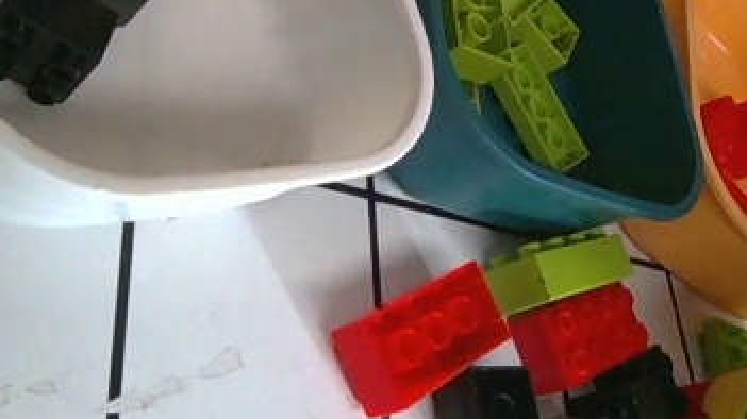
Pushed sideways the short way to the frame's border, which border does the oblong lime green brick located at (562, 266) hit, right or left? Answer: right
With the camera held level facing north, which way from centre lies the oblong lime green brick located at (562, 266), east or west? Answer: east
